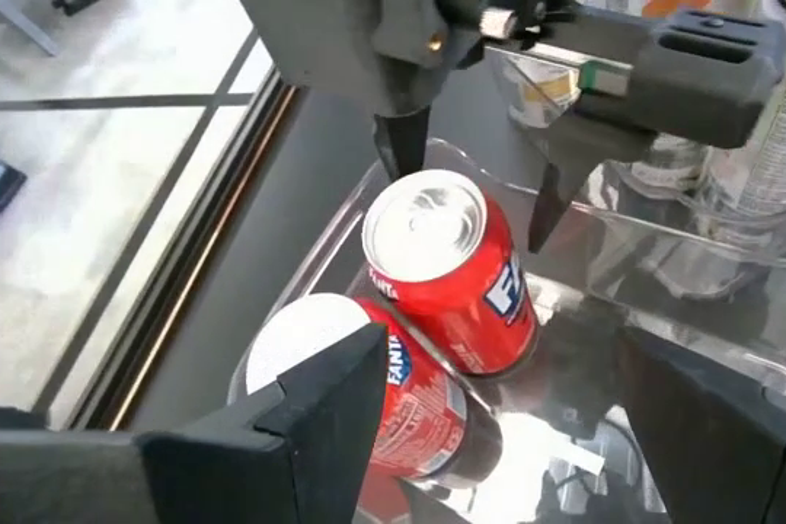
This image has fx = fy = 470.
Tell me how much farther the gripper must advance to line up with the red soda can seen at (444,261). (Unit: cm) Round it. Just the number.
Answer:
7
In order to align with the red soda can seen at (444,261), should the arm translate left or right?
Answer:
left
